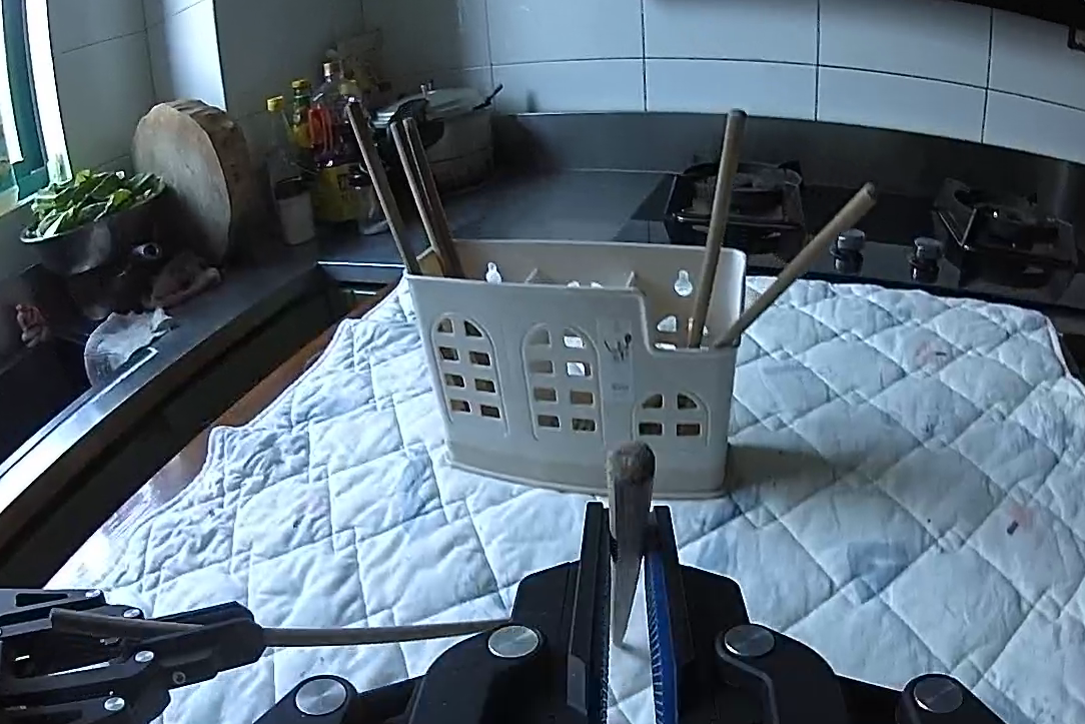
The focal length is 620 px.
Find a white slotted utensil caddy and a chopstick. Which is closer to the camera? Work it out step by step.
White slotted utensil caddy: pixel (557, 358), depth ≈ 34.2 cm
Chopstick: pixel (862, 200), depth ≈ 24.9 cm
Comparison: 24.9 < 34.2
Answer: chopstick
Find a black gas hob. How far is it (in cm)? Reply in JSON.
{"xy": [968, 240], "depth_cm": 77.3}
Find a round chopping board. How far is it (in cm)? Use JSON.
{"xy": [183, 141], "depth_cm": 74.4}
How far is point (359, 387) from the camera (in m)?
0.51
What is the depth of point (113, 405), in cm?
53.9
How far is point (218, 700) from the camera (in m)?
0.24
